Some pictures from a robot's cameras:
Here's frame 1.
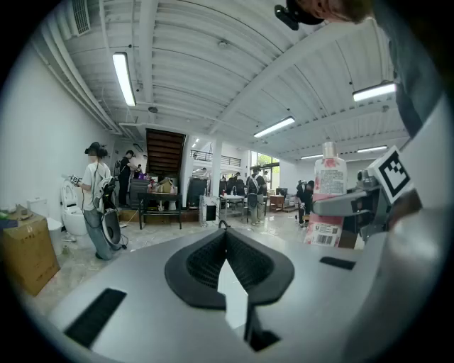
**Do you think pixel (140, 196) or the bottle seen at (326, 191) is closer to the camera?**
the bottle seen at (326, 191)

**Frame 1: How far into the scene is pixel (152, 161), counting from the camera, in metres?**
3.55 metres

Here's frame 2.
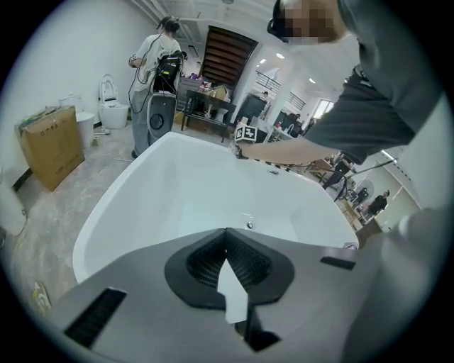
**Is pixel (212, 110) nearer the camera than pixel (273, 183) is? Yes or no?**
no

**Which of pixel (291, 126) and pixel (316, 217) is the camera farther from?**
pixel (291, 126)

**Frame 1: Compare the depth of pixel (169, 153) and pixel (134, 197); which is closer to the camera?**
pixel (134, 197)

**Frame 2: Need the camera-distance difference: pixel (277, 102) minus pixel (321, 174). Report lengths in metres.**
-1.52 metres

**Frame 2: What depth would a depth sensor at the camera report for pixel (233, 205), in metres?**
0.84 metres

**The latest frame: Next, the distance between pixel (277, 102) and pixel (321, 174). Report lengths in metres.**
3.59 metres

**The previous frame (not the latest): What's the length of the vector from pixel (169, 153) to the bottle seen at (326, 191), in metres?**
4.31 metres

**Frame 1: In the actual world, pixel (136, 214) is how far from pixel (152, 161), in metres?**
2.18 metres

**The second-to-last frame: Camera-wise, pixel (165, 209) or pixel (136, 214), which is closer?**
pixel (136, 214)

